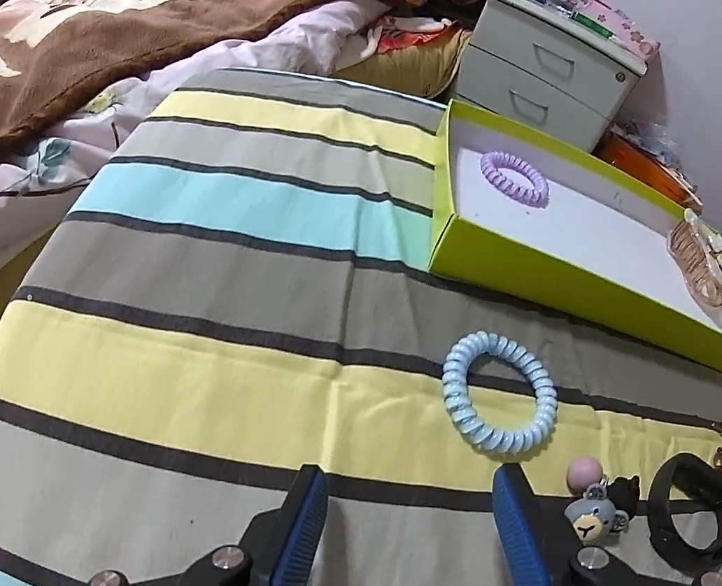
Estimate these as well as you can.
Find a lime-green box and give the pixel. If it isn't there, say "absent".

<561, 288>

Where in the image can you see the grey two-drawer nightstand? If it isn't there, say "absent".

<543, 70>

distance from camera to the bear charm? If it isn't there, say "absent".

12.5 centimetres.

